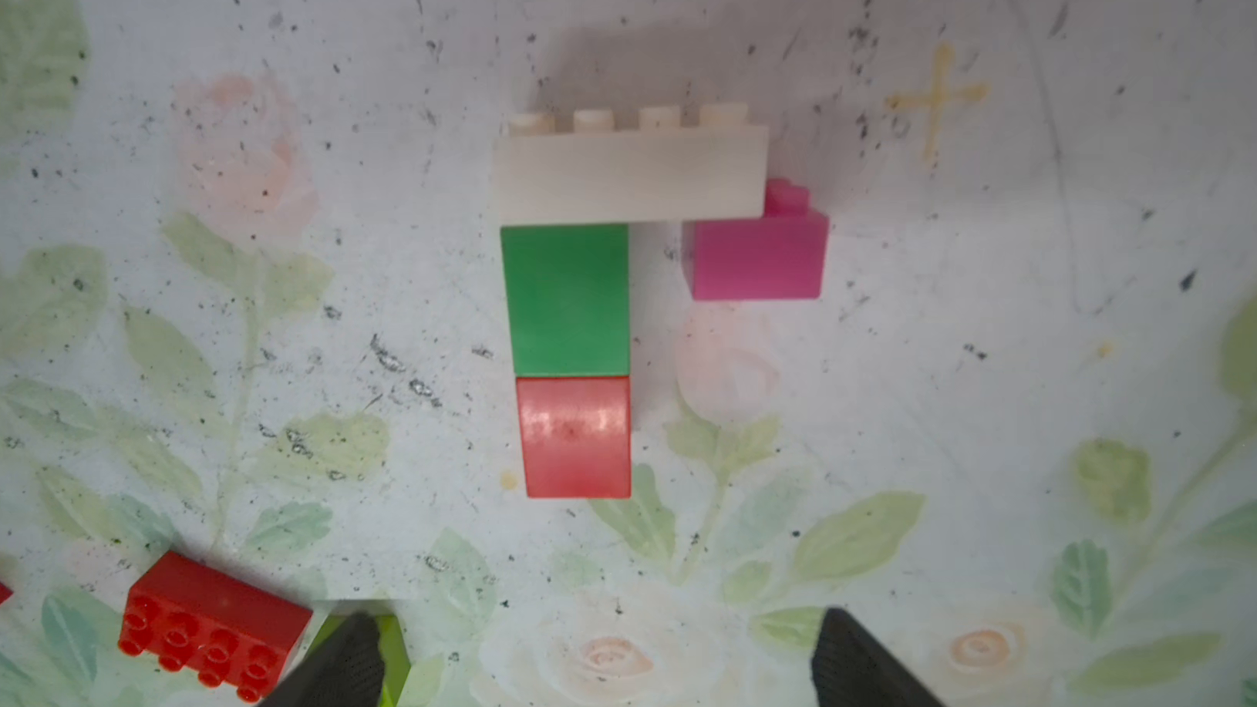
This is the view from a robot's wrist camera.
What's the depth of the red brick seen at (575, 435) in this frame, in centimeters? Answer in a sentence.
The distance from the camera to the red brick seen at (575, 435) is 14.9cm.
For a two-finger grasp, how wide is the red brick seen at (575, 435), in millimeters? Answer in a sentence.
A gripper closing on the red brick seen at (575, 435) needs an opening of about 31mm.
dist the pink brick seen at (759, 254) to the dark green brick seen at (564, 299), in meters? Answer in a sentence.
The distance of the pink brick seen at (759, 254) from the dark green brick seen at (564, 299) is about 0.050m.
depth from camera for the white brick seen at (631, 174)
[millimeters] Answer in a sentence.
The white brick seen at (631, 174) is at a depth of 122mm.
